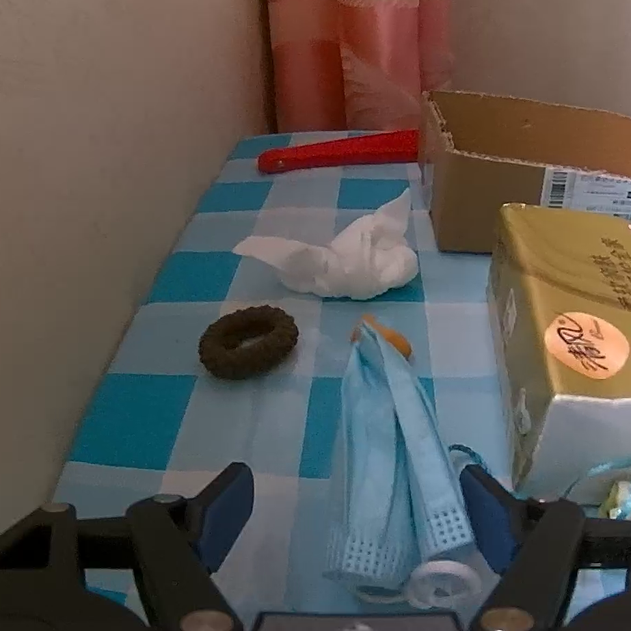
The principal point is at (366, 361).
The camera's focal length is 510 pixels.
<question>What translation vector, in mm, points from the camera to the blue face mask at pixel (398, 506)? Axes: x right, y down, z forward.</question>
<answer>(11, 39, 125)</answer>
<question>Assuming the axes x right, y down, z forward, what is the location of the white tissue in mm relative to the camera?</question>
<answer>(8, -48, 258)</answer>
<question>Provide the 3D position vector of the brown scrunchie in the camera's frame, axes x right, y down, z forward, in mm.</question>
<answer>(-51, -5, 237)</answer>
